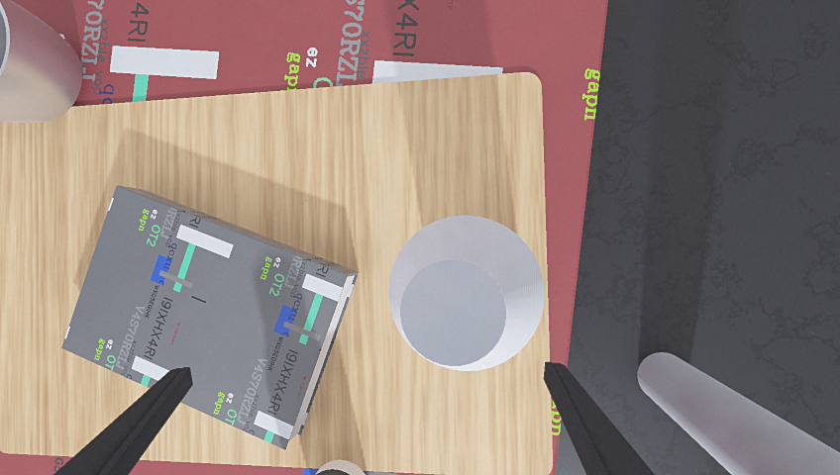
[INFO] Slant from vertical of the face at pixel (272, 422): 90 degrees
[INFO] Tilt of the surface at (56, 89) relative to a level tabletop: 79 degrees
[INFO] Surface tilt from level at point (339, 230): 0 degrees
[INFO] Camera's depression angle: 81 degrees
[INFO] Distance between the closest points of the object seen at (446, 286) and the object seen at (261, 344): 5.2 centimeters
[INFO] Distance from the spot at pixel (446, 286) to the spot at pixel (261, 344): 23.2 centimeters
